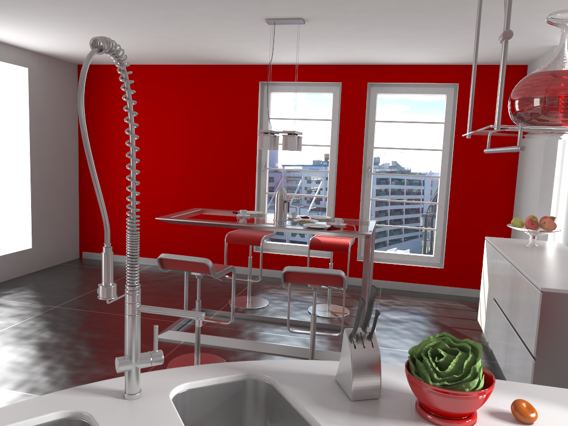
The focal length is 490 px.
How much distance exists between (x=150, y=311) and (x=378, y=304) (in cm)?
420

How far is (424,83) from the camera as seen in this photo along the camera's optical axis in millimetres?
5567

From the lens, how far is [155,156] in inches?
251

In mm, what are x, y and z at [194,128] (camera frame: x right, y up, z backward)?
(-1133, 1062, -6219)

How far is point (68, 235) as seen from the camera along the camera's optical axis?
6.55 m

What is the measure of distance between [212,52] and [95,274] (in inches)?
117

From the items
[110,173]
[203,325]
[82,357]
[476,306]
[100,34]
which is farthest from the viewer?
[110,173]

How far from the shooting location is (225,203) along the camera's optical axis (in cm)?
623

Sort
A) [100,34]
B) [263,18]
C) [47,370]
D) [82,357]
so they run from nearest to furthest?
[47,370] < [82,357] < [263,18] < [100,34]

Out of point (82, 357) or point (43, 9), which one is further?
point (43, 9)

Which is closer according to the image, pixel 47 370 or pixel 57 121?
pixel 47 370

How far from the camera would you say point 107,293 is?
3.85 ft

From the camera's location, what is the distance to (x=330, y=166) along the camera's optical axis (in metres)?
5.99

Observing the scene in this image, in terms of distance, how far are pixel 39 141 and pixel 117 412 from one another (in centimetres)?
546

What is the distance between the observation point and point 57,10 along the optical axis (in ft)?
12.8

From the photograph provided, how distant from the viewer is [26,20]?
427 cm

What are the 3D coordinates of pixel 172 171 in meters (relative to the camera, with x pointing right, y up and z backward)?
(-1.44, 0.54, -6.35)

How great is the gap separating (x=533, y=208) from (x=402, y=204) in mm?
1529

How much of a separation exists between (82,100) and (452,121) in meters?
5.23

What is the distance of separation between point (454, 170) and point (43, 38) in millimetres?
4576

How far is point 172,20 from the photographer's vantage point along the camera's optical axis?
159 inches

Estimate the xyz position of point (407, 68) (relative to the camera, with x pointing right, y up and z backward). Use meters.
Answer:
(1.40, 1.63, -5.56)

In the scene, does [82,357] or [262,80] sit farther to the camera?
[262,80]
